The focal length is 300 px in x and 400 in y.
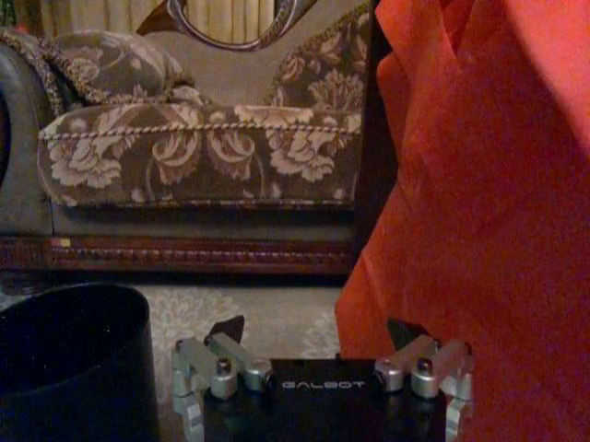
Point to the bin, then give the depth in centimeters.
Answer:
(74, 359), 53.3 centimeters

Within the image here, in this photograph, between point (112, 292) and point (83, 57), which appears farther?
point (83, 57)

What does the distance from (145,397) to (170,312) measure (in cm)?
54.3

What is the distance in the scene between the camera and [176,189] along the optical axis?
851mm

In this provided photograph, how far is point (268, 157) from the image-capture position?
0.859 metres

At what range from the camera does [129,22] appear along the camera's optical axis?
2.061 m

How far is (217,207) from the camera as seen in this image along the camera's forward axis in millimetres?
880

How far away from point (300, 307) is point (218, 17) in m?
1.798

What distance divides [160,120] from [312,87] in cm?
77.6

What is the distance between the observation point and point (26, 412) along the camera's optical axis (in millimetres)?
335

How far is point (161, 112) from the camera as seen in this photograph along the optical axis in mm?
860

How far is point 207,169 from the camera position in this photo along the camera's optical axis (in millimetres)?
851

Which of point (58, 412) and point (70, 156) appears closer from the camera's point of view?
point (58, 412)

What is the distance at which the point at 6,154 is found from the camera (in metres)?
0.866

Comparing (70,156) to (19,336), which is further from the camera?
(70,156)

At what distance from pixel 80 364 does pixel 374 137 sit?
62.7 cm

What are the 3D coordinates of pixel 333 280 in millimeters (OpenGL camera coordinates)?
(137, -153, -1168)

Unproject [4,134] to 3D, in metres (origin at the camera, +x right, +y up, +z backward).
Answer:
(-0.843, 0.201, -0.854)

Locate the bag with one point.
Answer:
[478, 231]
